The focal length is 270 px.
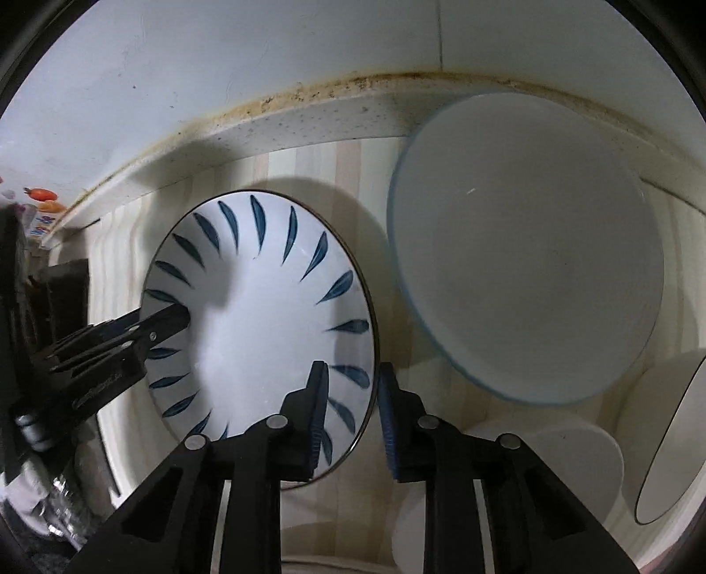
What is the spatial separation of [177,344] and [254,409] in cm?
7.4

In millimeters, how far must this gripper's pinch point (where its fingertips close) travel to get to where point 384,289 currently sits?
58

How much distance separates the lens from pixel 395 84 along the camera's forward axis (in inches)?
4.64

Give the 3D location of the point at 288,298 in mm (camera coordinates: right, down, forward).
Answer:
(-38, -2, 153)

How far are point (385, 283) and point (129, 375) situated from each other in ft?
0.563

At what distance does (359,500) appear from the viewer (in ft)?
0.530

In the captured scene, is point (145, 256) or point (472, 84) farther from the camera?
point (145, 256)

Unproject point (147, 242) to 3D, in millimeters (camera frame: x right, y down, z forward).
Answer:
(-219, -62, 222)

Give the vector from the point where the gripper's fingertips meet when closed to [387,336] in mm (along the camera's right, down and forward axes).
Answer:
(17, -16, 32)

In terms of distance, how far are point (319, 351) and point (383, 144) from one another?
0.141 m

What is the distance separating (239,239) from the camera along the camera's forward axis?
155 mm

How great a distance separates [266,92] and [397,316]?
0.536 ft

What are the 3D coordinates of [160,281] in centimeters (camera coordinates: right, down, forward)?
(-13.4, -1.4, 15.4)

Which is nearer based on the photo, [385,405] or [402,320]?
[385,405]

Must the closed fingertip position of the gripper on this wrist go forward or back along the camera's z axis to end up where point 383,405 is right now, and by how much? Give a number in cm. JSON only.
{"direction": "back", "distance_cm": 3.9}

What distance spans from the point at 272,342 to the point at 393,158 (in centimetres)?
14.0

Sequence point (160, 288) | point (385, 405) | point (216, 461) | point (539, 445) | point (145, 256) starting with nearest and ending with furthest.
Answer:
point (216, 461)
point (385, 405)
point (539, 445)
point (160, 288)
point (145, 256)

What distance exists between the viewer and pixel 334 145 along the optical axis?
0.173 metres

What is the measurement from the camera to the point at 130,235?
9.16 inches

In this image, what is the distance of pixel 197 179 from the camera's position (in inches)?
8.04

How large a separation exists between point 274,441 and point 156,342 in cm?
12.5

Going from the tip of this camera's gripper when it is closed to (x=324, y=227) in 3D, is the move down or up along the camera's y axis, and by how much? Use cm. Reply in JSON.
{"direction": "up", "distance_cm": 7.3}

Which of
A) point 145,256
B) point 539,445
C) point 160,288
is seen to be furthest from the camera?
point 145,256

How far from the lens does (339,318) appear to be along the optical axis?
0.136 metres

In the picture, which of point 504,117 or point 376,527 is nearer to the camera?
point 504,117

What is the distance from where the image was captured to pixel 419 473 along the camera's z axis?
6.2cm

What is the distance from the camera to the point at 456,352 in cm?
9.4
